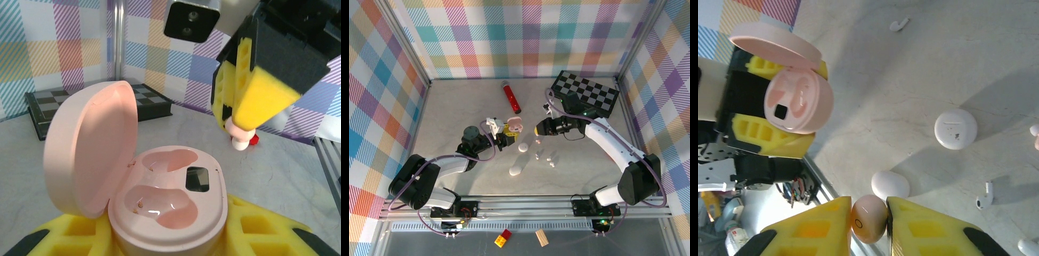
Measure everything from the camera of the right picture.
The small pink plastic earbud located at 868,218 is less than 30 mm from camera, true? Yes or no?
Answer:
No
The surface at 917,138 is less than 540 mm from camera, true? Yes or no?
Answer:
Yes
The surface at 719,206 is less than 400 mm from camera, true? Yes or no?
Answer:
No
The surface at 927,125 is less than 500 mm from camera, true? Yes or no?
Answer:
Yes
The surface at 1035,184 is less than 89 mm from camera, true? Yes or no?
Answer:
No
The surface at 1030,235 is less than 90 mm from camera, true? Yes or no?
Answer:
No
